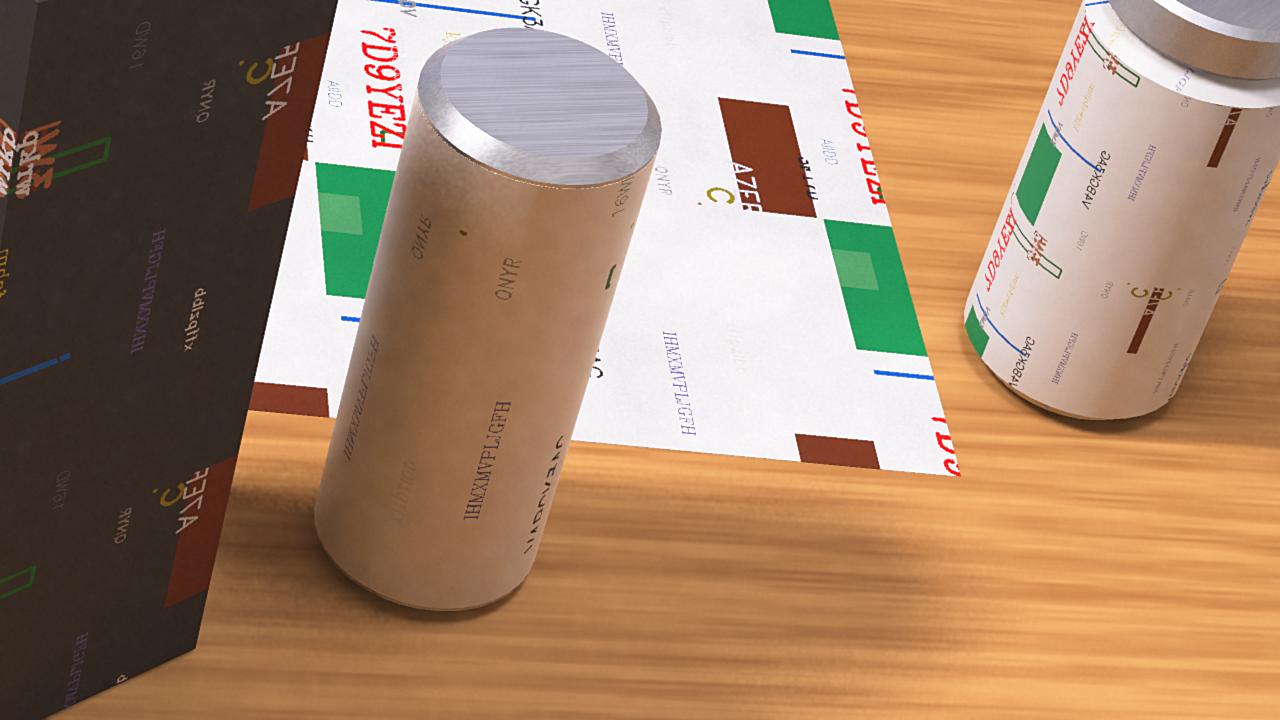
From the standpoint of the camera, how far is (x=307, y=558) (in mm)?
803

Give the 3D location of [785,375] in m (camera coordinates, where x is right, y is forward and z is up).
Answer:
(0.038, 0.895, -0.004)

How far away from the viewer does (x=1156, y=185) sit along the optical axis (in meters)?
0.85

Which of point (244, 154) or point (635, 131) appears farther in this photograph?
point (635, 131)

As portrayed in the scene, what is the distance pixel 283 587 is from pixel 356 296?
0.11 m

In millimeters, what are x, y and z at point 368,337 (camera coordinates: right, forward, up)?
(-60, 763, 5)

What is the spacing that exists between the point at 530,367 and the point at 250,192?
0.09 m

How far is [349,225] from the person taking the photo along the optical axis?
90.0 cm

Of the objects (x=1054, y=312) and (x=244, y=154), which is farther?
(x=1054, y=312)

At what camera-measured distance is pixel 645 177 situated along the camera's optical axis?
73.3 centimetres

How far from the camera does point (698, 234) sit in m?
0.93

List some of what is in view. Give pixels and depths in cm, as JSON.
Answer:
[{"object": "can", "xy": [483, 315], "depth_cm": 73.8}]

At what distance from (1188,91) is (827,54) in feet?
0.63

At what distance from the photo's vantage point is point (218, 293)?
692 millimetres

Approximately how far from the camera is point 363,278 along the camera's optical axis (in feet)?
2.90

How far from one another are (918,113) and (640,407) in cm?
17.4

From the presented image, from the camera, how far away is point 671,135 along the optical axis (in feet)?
3.16

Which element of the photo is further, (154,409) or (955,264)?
(955,264)
